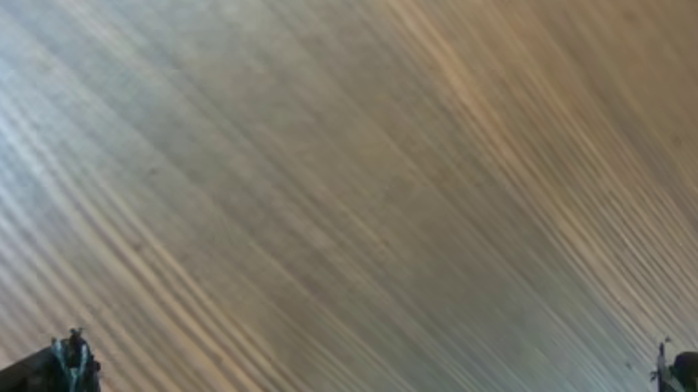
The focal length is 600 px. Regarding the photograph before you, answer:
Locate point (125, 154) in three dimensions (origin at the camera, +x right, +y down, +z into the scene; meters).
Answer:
(-0.084, -0.016, 0.230)

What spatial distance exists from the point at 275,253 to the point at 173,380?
2.74 inches

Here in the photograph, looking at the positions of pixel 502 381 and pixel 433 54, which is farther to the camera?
pixel 502 381

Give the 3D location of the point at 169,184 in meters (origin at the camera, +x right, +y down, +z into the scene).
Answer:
(-0.068, -0.005, 0.233)

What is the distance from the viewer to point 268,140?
230 millimetres

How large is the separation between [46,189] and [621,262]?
232 millimetres

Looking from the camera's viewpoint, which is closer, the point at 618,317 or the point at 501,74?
the point at 501,74

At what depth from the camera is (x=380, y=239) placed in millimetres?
240

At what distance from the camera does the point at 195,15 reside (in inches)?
8.58

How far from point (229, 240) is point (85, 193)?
0.188ft

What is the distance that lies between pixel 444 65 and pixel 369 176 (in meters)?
0.05

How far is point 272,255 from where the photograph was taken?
24.1 centimetres

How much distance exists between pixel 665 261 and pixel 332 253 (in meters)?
0.14

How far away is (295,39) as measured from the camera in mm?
221

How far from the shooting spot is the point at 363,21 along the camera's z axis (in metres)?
0.22

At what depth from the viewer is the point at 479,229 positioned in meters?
0.24

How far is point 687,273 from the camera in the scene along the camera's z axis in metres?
0.25

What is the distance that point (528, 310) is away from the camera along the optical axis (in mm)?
249

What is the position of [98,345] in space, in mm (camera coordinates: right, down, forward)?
(-101, 60, 249)

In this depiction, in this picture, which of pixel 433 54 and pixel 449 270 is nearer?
pixel 433 54

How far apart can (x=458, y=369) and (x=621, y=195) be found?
0.329 ft
